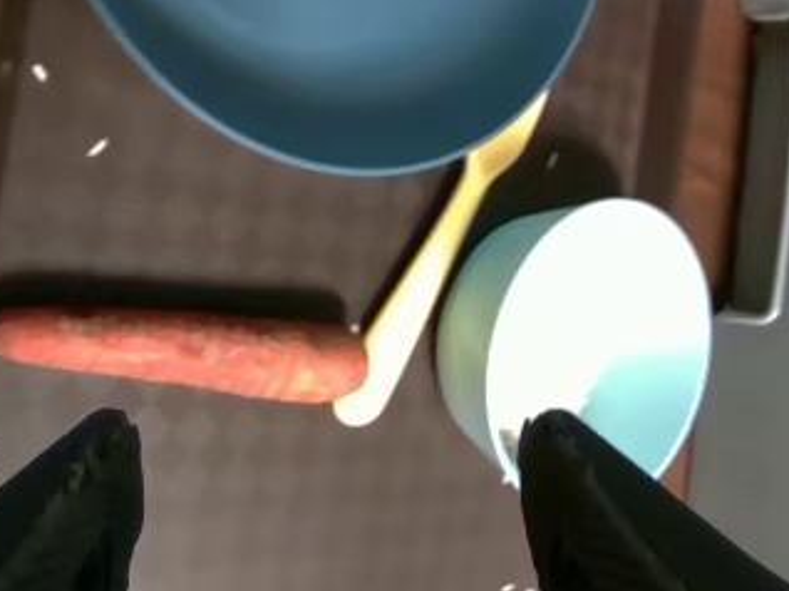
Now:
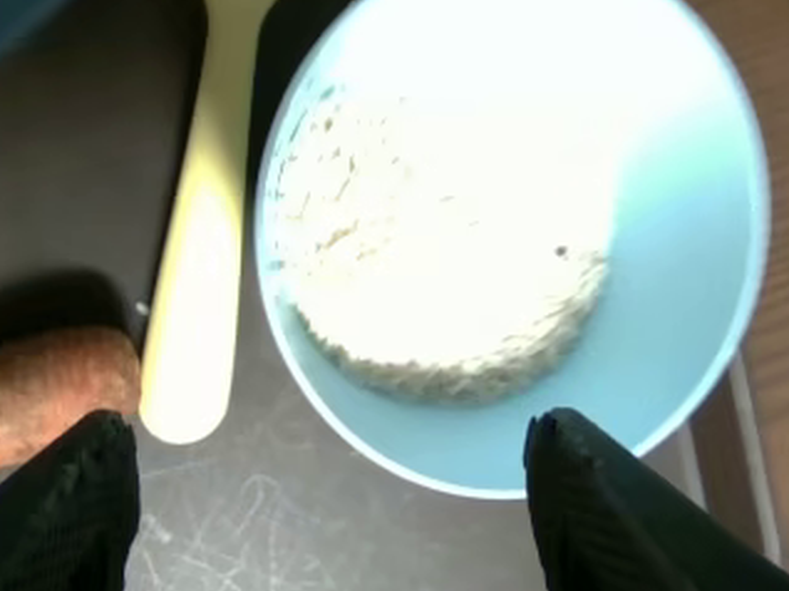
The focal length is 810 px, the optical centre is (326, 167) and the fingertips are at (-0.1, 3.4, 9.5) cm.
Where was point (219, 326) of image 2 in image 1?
[402, 360]
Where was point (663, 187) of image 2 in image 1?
[624, 390]
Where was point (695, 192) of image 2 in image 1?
[642, 400]
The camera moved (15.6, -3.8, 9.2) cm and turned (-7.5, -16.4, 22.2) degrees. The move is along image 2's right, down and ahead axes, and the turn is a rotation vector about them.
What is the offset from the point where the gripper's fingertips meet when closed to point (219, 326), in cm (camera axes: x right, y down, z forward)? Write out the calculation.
In image 1: (402, 360)
Lens distortion: small
Corrected for the turn = (402, 360) rotated by (7.5, 16.4, -22.2) degrees = (693, 172)
Shift in x = 693 - 219 = 474 px
Pixels from centre = 693 - 326 = 367 px
Depth = (focal length * move right - pixels from centre * move ahead) / shift = (810 * 15.6 - 367 * 9.2) / 474 = (12636 - 3376.4) / 474 = 9259.6 / 474 = 19.5 cm
Right of the camera = (x - centre x) * depth / focal length = (219 - 326) * 19.5 / 810 = -2.6 cm
Down from the camera = (y - centre y) * depth / focal length = (326 - 167) * 19.5 / 810 = 3.8 cm
Offset = (right, down, depth) - fingertips = (-2.6, 3.8, 19.5) - (-0.1, 3.4, 9.5) = (-2.5, 0.4, 10.0) cm
Between the fingers? no
